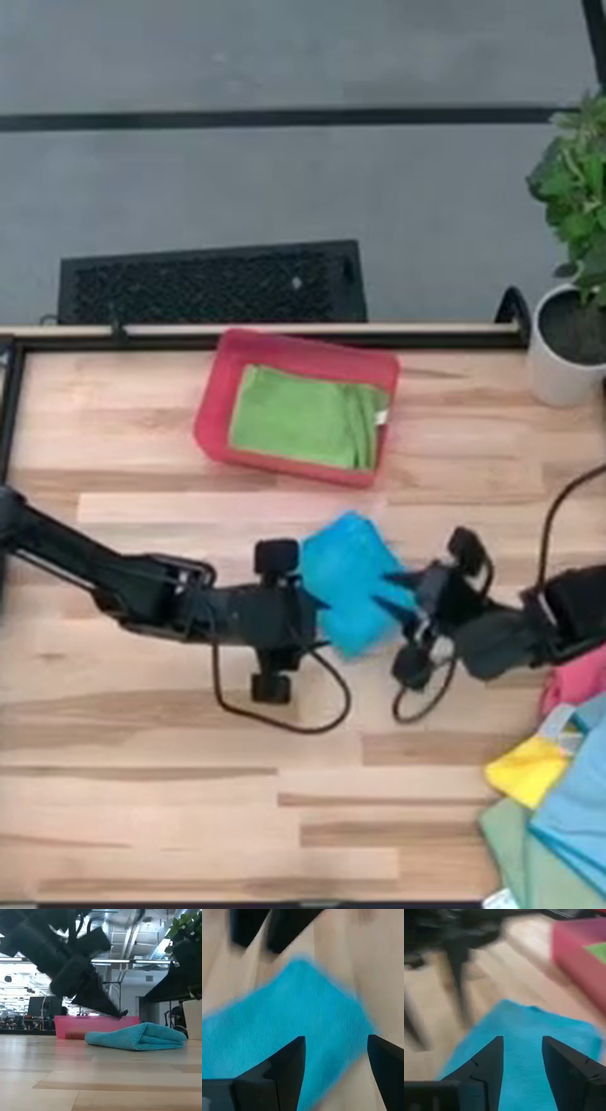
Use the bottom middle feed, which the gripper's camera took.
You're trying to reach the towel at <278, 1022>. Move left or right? Left
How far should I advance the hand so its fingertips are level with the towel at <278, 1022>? Around 7.5 cm
